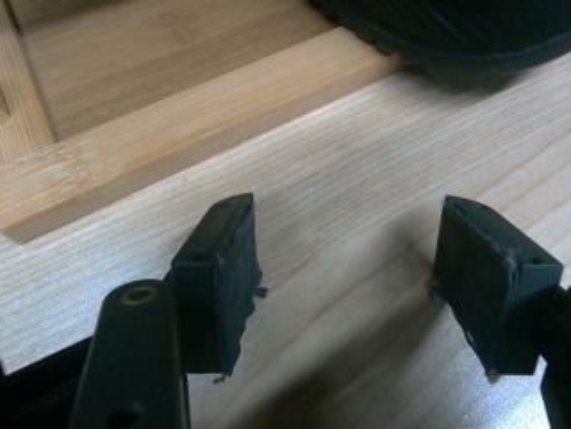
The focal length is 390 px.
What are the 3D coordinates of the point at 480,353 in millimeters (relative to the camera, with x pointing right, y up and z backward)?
(39, -28, -74)

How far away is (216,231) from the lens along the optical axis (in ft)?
0.254

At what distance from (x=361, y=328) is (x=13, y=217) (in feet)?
0.318

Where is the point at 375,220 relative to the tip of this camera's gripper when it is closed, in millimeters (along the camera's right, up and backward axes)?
(9, 6, -1)

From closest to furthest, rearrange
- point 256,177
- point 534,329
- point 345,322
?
point 534,329 < point 345,322 < point 256,177

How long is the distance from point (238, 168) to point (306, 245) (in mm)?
33

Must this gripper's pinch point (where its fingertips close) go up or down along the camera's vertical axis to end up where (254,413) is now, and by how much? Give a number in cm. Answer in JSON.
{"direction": "down", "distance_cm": 4.0}

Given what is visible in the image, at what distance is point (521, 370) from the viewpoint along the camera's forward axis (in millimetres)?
69

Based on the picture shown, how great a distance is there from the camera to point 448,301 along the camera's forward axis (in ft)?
0.288

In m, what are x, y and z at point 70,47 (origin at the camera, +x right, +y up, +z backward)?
(-0.075, 0.059, -0.141)

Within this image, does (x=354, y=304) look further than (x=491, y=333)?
Yes

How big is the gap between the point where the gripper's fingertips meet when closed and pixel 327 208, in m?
0.011

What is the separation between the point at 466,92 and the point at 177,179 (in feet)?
0.336

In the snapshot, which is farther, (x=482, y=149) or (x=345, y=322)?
(x=482, y=149)

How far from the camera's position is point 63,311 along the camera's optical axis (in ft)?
0.351

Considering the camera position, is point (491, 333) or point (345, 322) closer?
point (491, 333)

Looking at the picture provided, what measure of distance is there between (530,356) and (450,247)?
0.087ft

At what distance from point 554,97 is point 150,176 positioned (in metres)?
0.138

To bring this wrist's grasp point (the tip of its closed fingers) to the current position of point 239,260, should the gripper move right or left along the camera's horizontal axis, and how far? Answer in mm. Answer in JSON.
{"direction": "left", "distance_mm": 27}

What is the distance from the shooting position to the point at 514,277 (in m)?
0.064

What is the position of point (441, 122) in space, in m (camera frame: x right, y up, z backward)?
(0.053, 0.031, -0.127)

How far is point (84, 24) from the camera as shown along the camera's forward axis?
14.5cm

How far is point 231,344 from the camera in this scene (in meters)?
0.073

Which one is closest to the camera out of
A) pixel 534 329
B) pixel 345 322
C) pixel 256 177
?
pixel 534 329

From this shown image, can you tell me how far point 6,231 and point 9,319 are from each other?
0.91 inches

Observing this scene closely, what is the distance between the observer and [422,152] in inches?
4.81

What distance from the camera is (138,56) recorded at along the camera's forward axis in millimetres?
138
